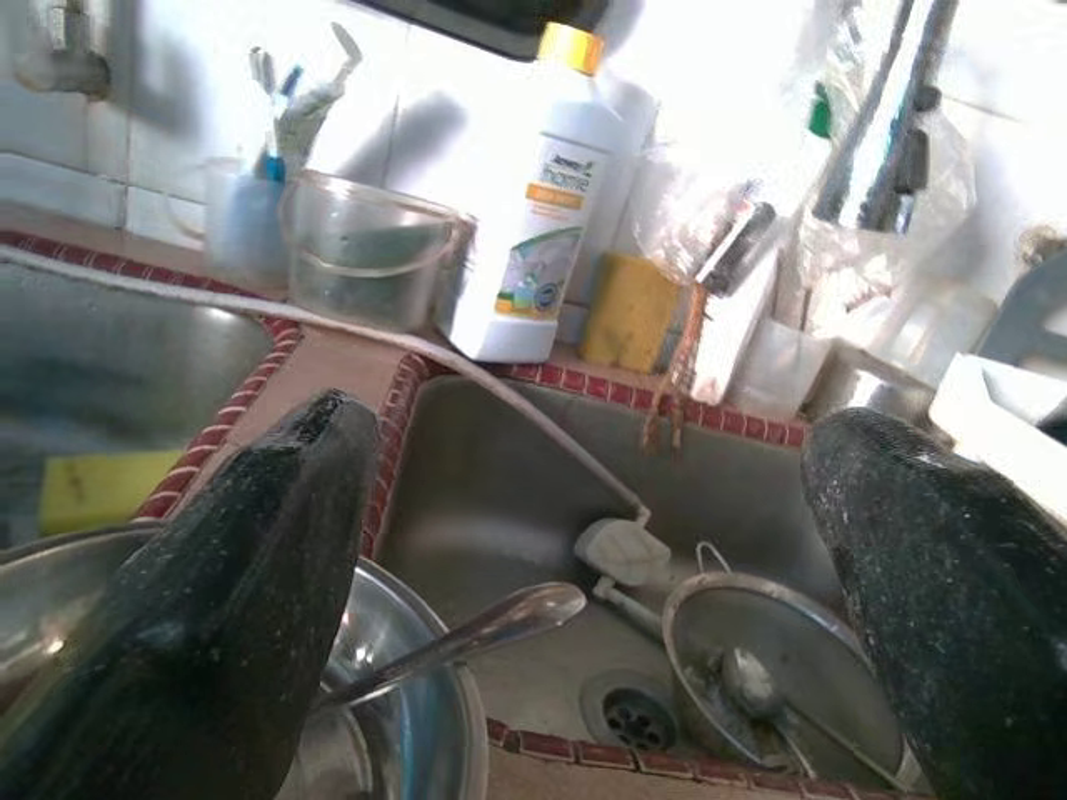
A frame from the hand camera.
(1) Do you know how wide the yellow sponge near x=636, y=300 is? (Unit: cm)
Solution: 6.5 cm
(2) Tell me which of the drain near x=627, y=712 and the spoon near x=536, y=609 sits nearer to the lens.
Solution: the spoon
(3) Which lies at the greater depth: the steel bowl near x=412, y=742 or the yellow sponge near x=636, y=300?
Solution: the yellow sponge
